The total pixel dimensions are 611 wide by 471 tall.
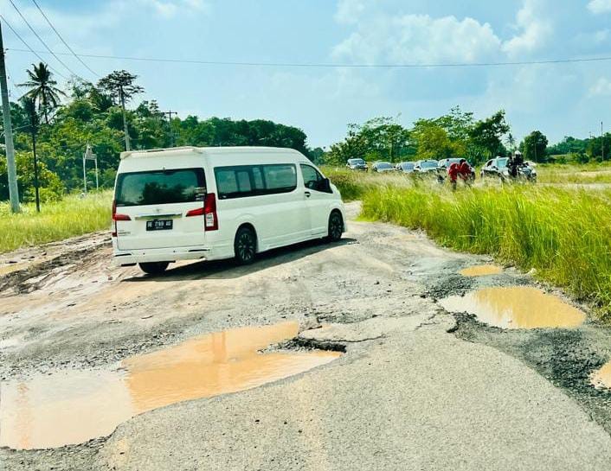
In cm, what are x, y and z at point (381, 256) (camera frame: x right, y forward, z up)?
(135, 1253, -37)

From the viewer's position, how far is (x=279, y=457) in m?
4.15

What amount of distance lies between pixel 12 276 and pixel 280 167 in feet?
18.8

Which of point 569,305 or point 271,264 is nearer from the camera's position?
point 569,305

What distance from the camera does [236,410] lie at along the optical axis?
16.4 ft

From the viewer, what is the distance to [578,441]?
4.20 m

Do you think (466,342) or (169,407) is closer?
(169,407)

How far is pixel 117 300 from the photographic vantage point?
1009cm

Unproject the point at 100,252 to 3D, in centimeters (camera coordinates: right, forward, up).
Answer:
(-496, 1706, -42)

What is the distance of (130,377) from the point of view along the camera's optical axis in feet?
20.5

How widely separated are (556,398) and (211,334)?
3.86 metres

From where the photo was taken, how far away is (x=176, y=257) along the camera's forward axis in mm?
11812

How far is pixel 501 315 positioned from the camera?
7691 millimetres

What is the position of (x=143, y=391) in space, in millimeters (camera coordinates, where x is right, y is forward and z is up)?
(-1348, 5855, -1295)

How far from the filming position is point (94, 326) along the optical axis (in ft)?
27.3

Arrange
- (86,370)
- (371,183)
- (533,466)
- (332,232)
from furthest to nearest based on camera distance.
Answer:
1. (371,183)
2. (332,232)
3. (86,370)
4. (533,466)

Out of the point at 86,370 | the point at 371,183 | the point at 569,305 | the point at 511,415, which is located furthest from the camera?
the point at 371,183

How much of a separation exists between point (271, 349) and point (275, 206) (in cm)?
676

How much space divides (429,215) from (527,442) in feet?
38.9

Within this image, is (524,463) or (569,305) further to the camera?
(569,305)

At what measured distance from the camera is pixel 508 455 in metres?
4.04

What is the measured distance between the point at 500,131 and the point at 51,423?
226 ft

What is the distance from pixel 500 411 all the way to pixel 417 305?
340 centimetres
